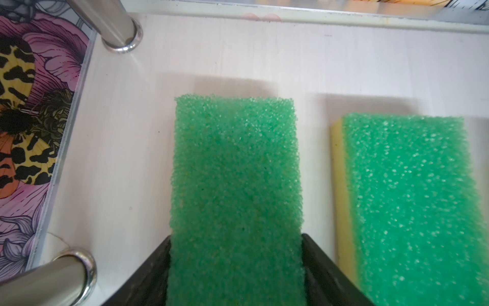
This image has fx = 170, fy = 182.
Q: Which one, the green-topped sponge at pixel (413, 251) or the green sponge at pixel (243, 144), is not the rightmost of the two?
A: the green sponge
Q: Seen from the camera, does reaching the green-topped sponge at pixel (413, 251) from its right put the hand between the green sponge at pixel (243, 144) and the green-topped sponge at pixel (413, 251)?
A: no
